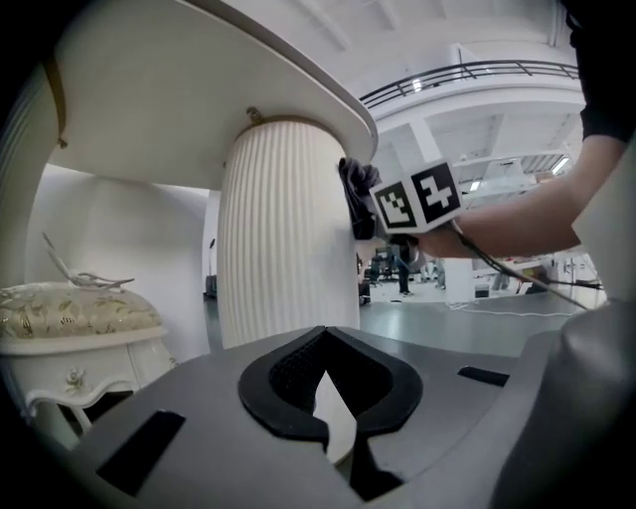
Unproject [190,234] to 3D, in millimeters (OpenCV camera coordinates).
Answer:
(-437, -64, 411)

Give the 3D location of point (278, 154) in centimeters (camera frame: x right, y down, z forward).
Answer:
(-6.5, -15.3, 20.5)

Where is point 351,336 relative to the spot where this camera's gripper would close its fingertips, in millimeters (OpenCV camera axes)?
(12, 1, -20)

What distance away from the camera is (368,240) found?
0.876 ft

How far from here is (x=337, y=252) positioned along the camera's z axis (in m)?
0.224

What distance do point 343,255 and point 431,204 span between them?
5.53 inches

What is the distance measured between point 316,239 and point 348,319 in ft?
0.446

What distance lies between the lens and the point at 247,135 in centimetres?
21.7

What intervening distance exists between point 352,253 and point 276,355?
207mm

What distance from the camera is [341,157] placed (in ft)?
0.877

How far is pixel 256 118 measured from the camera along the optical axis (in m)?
0.209

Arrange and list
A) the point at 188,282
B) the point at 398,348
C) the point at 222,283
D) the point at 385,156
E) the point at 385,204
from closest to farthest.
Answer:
the point at 398,348 < the point at 385,204 < the point at 222,283 < the point at 188,282 < the point at 385,156

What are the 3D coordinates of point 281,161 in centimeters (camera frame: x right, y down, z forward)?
(-5.9, -13.9, 20.4)

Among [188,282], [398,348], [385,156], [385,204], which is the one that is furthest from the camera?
[385,156]

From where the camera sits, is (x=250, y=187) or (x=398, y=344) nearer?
(x=398, y=344)

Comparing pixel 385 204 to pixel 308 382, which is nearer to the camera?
pixel 308 382

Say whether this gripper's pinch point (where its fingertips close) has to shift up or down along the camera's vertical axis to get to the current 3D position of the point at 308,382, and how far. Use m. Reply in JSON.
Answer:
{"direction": "down", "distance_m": 0.034}

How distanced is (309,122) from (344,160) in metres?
0.100

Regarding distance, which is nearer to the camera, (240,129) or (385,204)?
(385,204)

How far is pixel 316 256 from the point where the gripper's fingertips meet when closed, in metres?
0.107

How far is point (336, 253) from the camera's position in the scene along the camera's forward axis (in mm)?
223

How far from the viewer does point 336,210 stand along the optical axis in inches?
9.05

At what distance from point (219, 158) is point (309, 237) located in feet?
1.084

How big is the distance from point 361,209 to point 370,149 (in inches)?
7.96

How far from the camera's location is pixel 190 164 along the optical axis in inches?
11.30

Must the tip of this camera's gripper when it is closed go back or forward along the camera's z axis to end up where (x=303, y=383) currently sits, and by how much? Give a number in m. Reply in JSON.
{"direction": "back", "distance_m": 0.031}

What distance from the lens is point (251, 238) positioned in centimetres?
19.4
